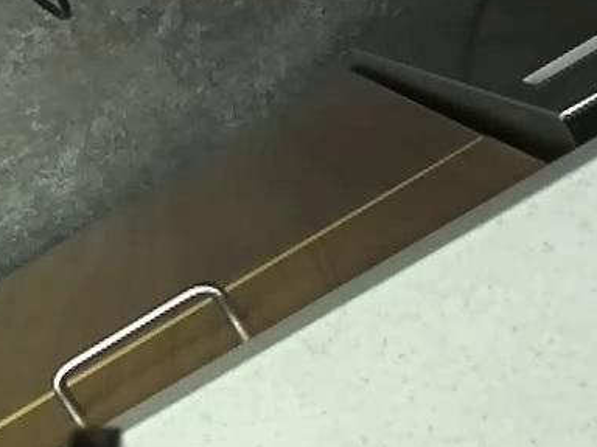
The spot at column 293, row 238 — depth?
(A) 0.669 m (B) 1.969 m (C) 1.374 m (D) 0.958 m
(A)
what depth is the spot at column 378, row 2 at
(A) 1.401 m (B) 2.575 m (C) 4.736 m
(A)
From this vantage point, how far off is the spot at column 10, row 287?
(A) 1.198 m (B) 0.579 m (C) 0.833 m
(A)
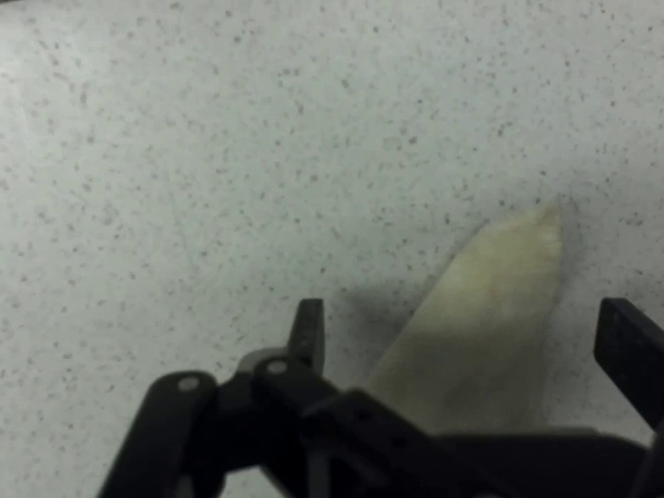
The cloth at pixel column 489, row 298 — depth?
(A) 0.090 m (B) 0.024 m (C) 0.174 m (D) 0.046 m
(C)
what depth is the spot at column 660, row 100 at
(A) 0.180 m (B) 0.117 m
(A)
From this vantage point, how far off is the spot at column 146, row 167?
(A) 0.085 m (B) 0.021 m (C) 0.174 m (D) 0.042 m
(C)
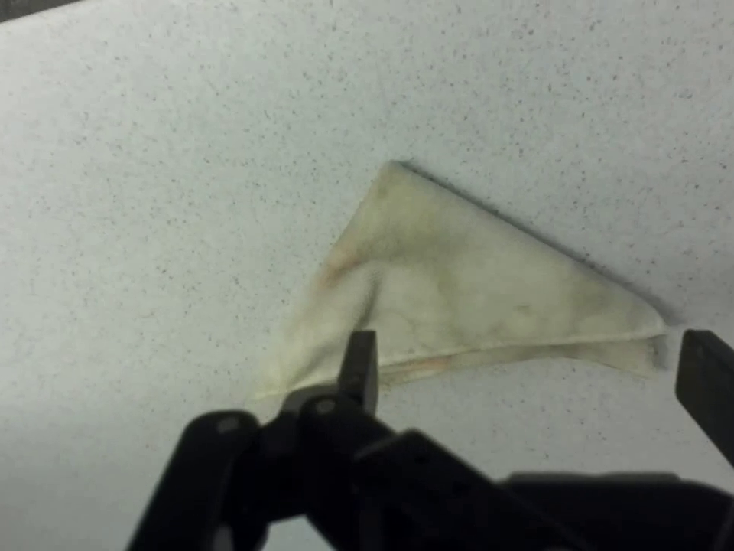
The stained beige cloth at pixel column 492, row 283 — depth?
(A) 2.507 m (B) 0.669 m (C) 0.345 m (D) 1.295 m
(C)
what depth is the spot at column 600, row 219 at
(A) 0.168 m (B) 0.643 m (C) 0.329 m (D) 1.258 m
(C)
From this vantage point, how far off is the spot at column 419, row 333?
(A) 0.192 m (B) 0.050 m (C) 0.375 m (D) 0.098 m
(C)
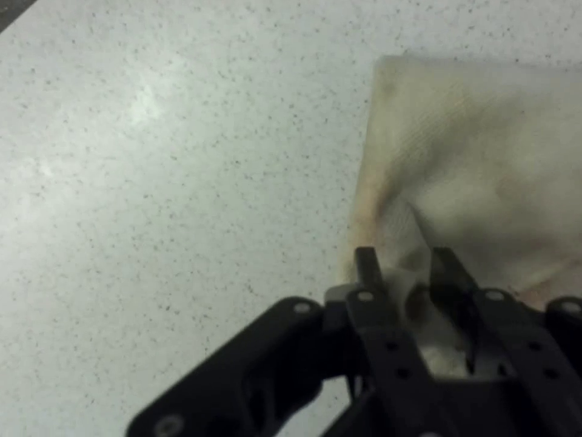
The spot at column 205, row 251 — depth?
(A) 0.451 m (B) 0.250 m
(B)
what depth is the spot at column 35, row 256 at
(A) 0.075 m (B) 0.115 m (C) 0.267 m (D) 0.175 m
(C)
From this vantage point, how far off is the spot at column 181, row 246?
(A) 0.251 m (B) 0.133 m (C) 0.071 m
(A)
